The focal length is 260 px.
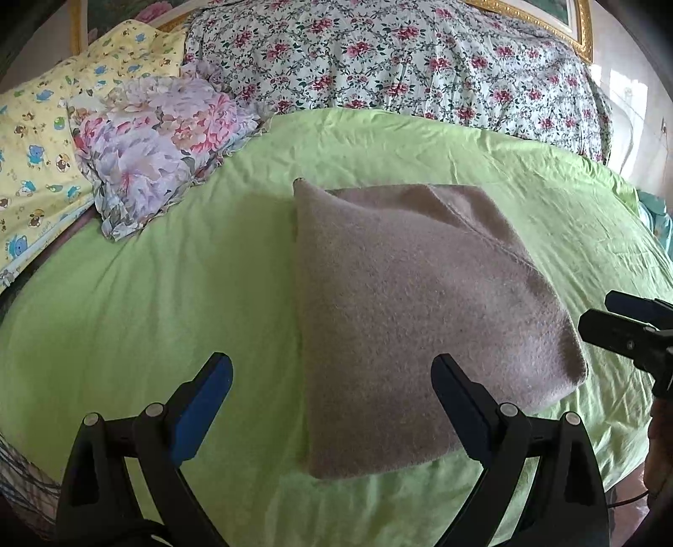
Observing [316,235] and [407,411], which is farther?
[316,235]

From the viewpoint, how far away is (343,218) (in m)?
0.230

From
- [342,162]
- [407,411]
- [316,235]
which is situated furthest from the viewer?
[342,162]

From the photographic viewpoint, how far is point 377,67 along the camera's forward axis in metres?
0.402

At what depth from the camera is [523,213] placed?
319 mm

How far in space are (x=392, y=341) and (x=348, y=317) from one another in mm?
33

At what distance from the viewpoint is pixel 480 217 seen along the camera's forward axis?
0.781 feet

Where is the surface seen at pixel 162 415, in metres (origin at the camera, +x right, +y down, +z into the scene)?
(-0.054, 0.042, 0.060)

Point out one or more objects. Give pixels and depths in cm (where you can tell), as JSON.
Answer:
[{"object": "lime-green bed sheet", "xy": [147, 295], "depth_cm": 23.6}, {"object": "flowered quilt", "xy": [400, 59]}, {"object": "frilled floral pillow", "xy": [160, 147], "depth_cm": 30.4}]

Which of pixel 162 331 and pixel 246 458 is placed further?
pixel 162 331

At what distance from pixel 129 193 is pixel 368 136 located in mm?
446

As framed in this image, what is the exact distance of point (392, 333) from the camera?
0.160 metres

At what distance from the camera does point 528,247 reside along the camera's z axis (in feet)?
0.892

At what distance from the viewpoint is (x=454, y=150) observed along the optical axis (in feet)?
1.407

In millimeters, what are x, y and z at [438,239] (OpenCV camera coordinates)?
(93, -39, 214)

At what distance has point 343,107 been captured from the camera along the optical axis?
493 mm

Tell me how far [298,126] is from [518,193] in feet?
1.459

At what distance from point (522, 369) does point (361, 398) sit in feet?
0.412
